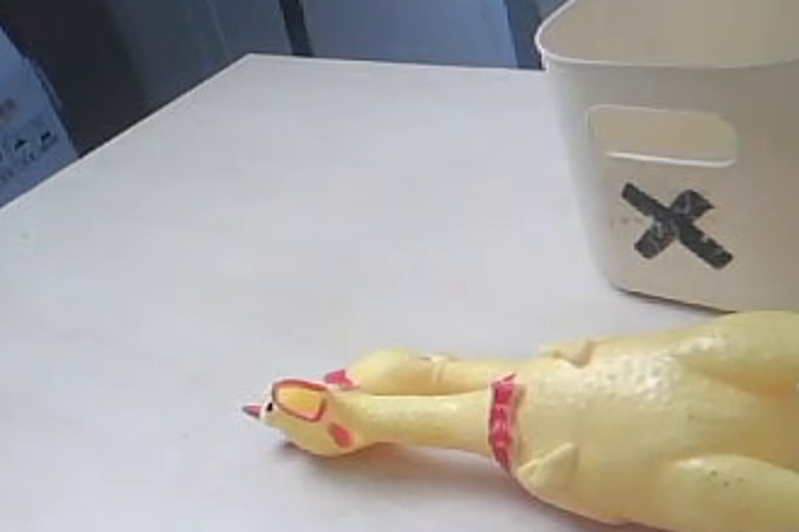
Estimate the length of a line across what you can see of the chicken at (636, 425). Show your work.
True size ≈ 7.8 cm
Endpoints: (636, 336), (636, 523)
Apparent size = 523 − 336 = 187 px
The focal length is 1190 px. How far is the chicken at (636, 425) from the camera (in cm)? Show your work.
Depth = focal length × true size / apparent size = 1190 × 7.8 / 187 = 49.6 cm
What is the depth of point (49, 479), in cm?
70.8
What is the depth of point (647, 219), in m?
0.621
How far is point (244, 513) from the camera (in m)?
0.622
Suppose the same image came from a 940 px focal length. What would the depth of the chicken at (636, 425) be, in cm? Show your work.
Depth = focal length × true size / apparent size = 940 × 7.8 / 187 = 39.2 cm
